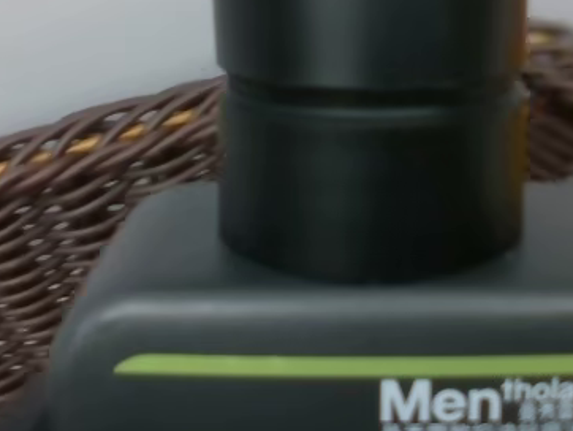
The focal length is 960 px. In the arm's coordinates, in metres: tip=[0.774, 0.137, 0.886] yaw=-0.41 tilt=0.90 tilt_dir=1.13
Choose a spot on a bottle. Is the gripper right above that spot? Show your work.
Bottle: pixel (375, 286)
Where the gripper would land: (362, 385)
Offset right in the picture ≈ 0.000 m
Offset up in the picture ≈ 0.001 m
Picture right, in the arm's axes = (cos(yaw), sin(yaw)) = (cos(-0.41), sin(-0.41)) = (0.917, -0.399)
Picture up, in the arm's axes = (-sin(yaw), cos(yaw)) = (0.399, 0.917)
Move = offset right · picture right + offset up · picture up = 0.000 · (0.917, -0.399) + 0.001 · (0.399, 0.917) = (0.000, 0.001) m
Goal = tip + move = (0.774, 0.137) + (0.000, 0.001) = (0.774, 0.138) m
Length of the move = √(0.000² + 0.001²) = 0.001 m
Lined up (within 0.02 m)? 0.001 < 0.02, so yes
